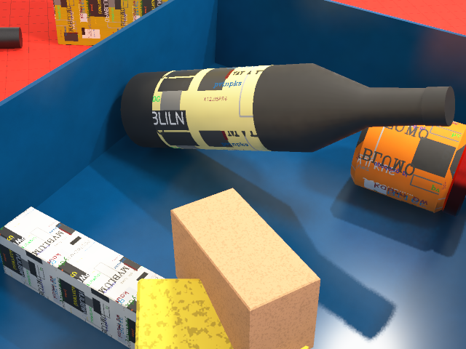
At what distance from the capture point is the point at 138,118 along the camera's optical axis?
592mm

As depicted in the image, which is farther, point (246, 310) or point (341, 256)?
point (341, 256)

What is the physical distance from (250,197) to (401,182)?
0.458 feet

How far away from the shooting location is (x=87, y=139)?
597 mm

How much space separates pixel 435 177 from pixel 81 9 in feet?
1.599

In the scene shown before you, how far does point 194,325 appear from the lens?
1.242 feet

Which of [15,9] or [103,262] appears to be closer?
[103,262]

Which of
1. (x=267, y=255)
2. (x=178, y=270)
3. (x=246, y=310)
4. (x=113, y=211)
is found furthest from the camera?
(x=113, y=211)

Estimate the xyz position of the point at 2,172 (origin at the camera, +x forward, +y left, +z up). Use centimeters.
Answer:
(50.5, 18.7, 0.1)

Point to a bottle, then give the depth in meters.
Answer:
[269,107], 0.511 meters

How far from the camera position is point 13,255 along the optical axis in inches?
18.68

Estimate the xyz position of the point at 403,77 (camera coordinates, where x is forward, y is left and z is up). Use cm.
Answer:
(68.2, -18.6, 10.6)

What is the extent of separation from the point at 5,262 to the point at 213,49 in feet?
1.307

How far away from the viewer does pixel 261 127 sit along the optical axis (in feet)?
1.711

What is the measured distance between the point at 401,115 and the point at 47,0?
633mm

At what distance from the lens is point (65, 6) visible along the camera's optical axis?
0.779m

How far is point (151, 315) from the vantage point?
0.378m

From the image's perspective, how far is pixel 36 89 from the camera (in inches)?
19.99
